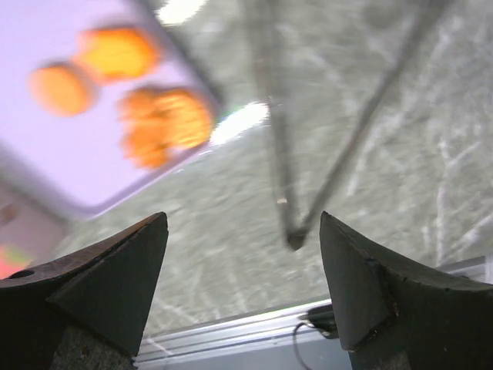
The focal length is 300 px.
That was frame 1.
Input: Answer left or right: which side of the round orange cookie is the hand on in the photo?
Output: Right
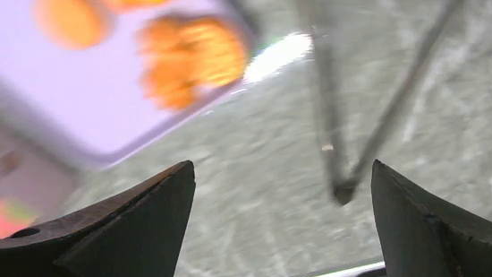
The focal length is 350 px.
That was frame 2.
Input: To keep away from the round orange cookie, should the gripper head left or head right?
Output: Right
